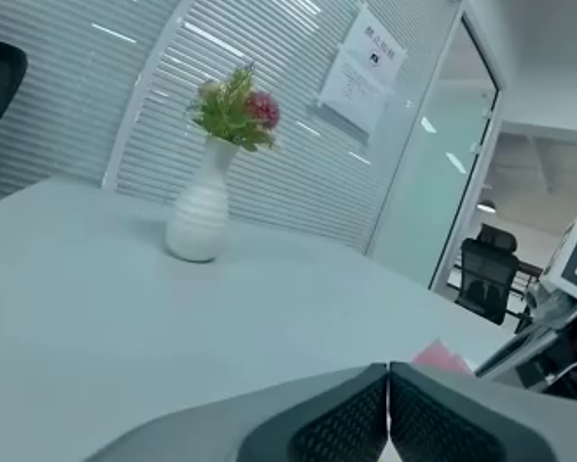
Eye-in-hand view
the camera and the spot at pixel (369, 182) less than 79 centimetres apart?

no

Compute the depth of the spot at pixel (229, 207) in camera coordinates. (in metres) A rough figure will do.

It's 0.97 metres away.

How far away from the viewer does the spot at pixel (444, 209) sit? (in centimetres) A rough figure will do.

Approximately 178 centimetres.

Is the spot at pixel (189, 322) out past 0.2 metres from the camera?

yes

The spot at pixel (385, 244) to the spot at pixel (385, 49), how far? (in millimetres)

Around 1071 millimetres, point to point.

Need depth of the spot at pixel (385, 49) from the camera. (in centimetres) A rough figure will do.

105 centimetres or so.

